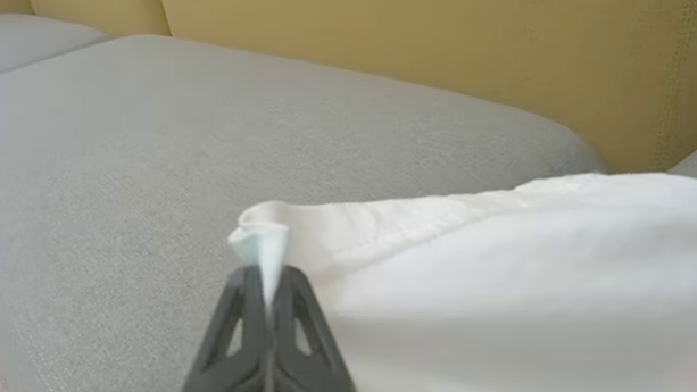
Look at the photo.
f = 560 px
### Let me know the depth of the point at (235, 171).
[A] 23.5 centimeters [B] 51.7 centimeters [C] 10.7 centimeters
[B] 51.7 centimeters

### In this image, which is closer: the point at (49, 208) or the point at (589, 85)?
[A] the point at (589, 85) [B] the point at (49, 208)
[B] the point at (49, 208)

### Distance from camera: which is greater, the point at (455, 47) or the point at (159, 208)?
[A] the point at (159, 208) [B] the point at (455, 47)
[B] the point at (455, 47)

